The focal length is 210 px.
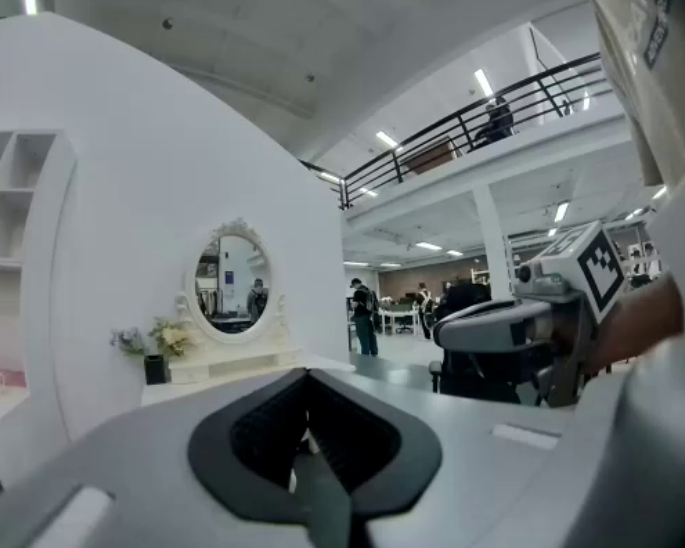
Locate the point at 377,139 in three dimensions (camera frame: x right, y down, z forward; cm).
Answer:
(99.0, -347.4, 489.1)

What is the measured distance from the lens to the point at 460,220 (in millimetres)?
4163

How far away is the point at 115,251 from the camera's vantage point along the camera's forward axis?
2.235 ft

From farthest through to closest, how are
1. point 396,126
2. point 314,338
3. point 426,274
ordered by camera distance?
point 426,274 > point 396,126 > point 314,338

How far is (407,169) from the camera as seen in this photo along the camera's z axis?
381.3 centimetres

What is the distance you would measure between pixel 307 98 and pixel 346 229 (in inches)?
132.79

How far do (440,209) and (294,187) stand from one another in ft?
9.705

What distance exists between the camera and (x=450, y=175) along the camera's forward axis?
2.805 m

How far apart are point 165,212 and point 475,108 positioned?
14.671 feet

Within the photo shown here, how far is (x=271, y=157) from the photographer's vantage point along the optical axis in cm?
146.6

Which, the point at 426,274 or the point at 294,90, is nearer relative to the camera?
the point at 294,90

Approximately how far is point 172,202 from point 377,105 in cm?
480.3

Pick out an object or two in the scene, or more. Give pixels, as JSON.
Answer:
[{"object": "oval mirror", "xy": [229, 281]}]

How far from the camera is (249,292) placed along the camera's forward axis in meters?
1.241

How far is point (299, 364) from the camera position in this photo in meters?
1.158

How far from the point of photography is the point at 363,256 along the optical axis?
18.652 feet

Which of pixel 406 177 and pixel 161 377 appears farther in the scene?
pixel 406 177

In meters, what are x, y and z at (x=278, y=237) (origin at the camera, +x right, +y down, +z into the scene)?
(-0.437, -0.256, 1.385)
